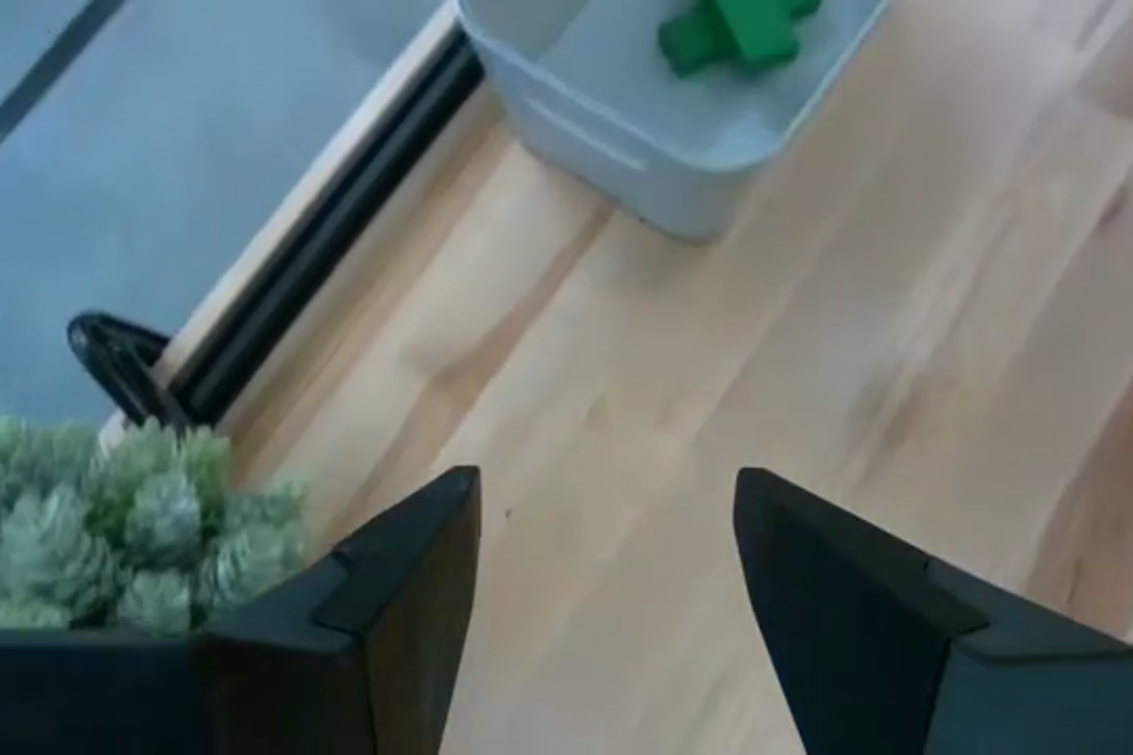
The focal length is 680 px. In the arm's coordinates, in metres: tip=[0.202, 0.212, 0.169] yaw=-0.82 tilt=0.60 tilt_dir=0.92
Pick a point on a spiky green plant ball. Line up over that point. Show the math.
Spiky green plant ball: at (72, 525)
Where the gripper would land: (635, 532)
Error right in the picture ≈ -0.143 m
Error up in the picture ≈ -0.001 m
Picture right, in the arm's axes = (cos(yaw), sin(yaw)) = (cos(-0.82), sin(-0.82)) = (0.682, -0.731)
Picture up, in the arm's axes = (-sin(yaw), cos(yaw)) = (0.731, 0.682)
Move = error right × picture right + error up × picture up = -0.143 × (0.682, -0.731) + (-0.001) × (0.731, 0.682) = (-0.098, 0.104) m
Goal = tip + move = (0.202, 0.212) + (-0.098, 0.104) = (0.104, 0.316) m
Length of the move = √((-0.098)² + 0.104²) = 0.143 m
Lined up before moving (within 0.02 m)? 0.143 ≥ 0.02, so no
